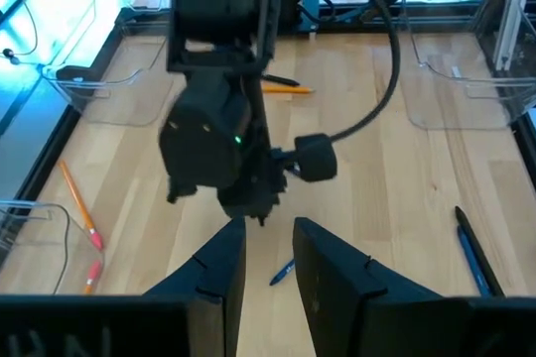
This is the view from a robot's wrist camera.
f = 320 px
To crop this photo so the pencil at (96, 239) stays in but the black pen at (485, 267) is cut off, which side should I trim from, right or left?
right

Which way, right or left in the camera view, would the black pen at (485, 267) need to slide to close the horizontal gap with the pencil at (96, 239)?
left

